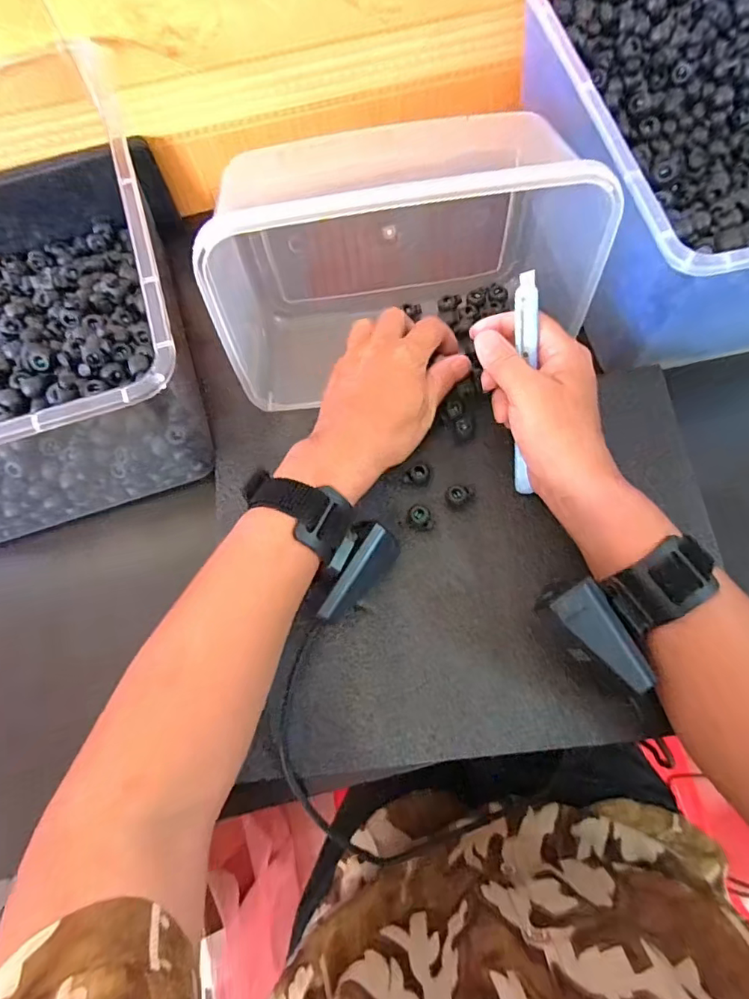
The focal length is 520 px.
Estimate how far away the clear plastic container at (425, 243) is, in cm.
36.6
